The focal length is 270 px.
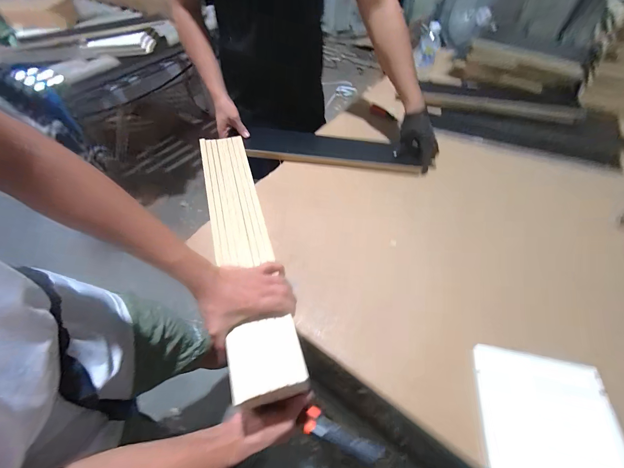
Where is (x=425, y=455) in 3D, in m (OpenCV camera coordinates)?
(0.431, 0.842, 1.012)

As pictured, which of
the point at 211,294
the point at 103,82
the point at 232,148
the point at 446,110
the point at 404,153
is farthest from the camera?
the point at 103,82

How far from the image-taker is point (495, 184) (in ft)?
2.656

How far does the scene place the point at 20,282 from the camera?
0.857 ft

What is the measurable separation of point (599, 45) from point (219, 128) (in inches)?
50.49

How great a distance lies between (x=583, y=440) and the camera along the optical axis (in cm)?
38.6

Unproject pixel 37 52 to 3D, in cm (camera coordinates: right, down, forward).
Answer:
(-107.6, -71.4, 104.3)

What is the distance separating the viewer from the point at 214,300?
38.2 cm

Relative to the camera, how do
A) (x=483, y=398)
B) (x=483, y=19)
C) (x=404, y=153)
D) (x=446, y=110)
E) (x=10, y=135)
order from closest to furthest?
(x=10, y=135) → (x=483, y=398) → (x=404, y=153) → (x=446, y=110) → (x=483, y=19)

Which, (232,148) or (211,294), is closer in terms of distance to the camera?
(211,294)

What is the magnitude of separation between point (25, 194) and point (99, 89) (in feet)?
5.935

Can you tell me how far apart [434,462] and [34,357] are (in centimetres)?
126.1

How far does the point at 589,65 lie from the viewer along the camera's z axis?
0.929 meters

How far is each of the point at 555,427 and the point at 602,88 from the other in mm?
1171

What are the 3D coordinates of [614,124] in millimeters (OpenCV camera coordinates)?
(927, -334, 814)

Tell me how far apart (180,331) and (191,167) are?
1.692m

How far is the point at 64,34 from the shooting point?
1.052m

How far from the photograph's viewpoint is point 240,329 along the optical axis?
390 mm

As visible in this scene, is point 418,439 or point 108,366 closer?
point 108,366

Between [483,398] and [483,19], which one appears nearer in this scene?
[483,398]

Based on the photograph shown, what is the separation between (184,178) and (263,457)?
1761 mm

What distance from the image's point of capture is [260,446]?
387mm

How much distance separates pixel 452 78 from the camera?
1144 millimetres
